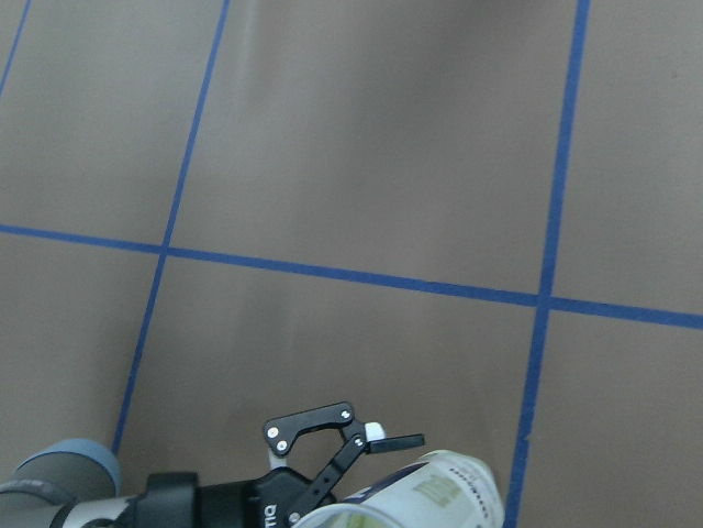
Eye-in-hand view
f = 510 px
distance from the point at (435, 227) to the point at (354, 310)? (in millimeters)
105 millimeters

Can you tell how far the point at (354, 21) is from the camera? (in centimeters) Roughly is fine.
53 centimeters

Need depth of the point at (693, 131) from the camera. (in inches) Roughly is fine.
15 inches

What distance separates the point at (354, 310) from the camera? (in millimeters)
462 millimeters

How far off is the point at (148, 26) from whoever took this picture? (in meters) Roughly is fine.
0.65 meters

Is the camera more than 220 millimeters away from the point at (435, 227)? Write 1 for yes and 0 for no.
1

